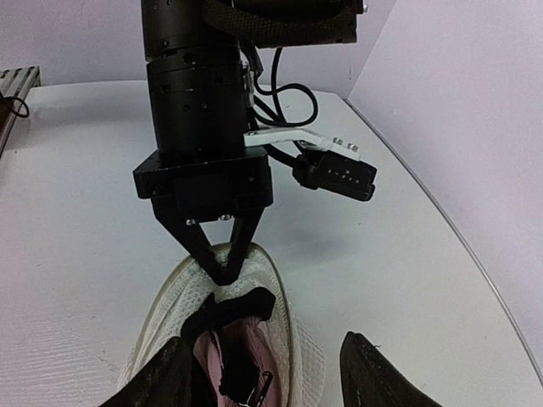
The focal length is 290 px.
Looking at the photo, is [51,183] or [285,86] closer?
[51,183]

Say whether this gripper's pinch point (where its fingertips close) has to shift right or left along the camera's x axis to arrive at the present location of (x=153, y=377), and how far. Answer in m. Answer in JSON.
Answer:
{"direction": "left", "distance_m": 0.031}

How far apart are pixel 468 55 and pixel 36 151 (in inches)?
30.11

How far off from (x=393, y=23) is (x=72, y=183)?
751mm

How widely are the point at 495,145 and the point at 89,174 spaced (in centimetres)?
66.0

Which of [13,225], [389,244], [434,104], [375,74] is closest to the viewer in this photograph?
[13,225]

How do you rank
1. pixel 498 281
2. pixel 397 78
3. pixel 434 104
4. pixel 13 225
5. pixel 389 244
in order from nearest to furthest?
pixel 13 225 → pixel 389 244 → pixel 498 281 → pixel 434 104 → pixel 397 78

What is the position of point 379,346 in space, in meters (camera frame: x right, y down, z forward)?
(0.124, 0.155, 0.276)

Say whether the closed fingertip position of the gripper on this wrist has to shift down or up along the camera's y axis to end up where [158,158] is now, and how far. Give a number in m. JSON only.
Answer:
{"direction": "up", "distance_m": 0.077}

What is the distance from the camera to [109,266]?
0.25 metres

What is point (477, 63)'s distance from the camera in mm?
421

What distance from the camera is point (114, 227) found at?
281 mm

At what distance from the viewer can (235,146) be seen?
0.515 feet

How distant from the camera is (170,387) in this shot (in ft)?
0.24

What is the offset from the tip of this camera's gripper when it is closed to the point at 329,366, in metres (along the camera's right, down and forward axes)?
(0.061, 0.106, 0.154)

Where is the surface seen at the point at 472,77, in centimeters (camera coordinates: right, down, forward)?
(40.7, -25.0, 43.8)

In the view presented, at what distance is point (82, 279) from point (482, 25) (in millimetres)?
750

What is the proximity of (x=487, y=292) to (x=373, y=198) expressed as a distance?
0.27 metres

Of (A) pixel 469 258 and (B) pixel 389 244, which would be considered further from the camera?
(A) pixel 469 258

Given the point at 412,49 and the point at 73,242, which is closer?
the point at 73,242

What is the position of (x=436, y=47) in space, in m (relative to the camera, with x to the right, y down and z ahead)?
(0.371, -0.342, 0.495)

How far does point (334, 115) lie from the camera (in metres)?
0.62

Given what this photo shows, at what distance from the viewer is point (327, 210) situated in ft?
1.30

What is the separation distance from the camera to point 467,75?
0.45m

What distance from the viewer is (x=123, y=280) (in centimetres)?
24.8

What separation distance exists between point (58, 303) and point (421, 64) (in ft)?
2.47

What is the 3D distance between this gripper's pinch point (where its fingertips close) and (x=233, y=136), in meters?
0.11
